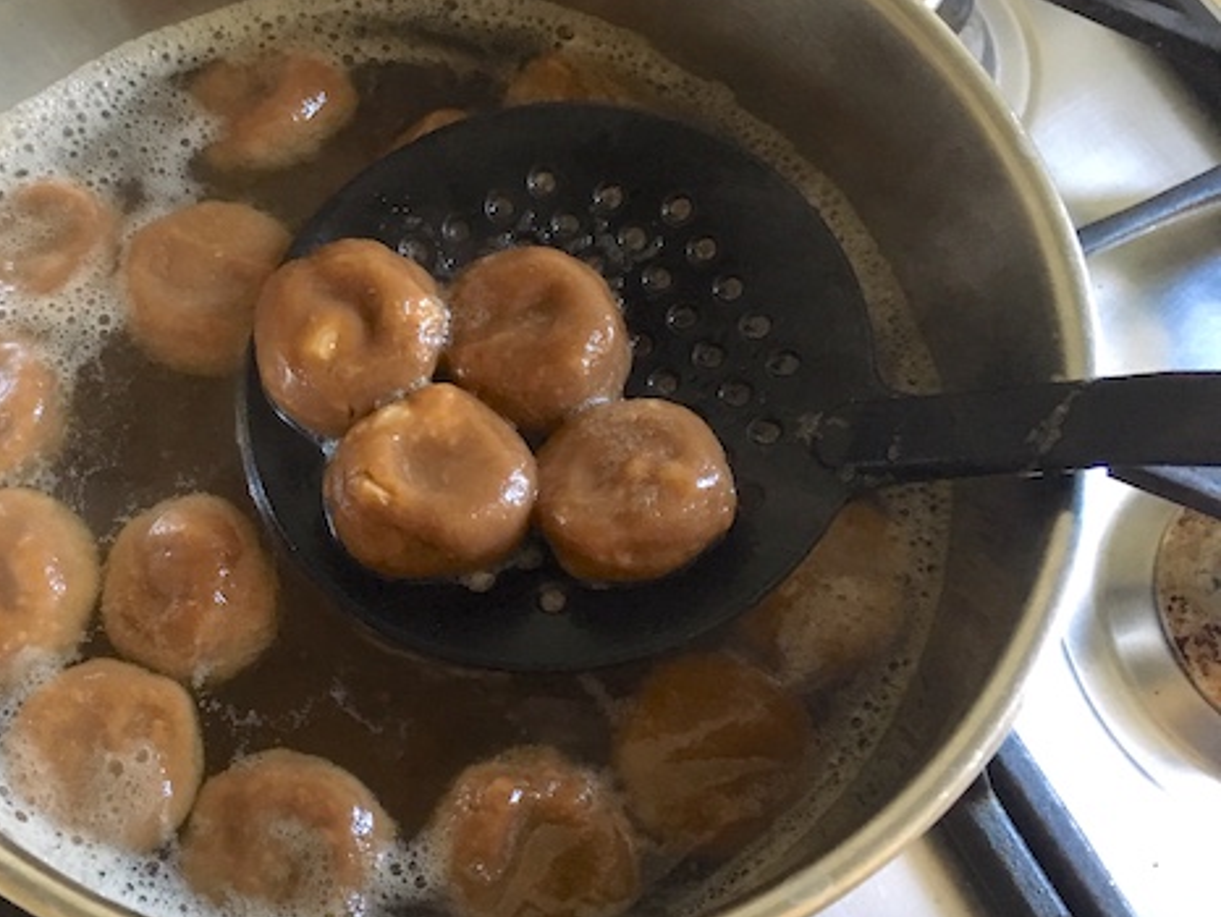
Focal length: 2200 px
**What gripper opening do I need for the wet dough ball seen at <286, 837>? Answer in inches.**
About 1.6 inches, judging by the image.

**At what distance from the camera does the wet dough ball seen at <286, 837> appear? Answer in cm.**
43.9 centimetres.

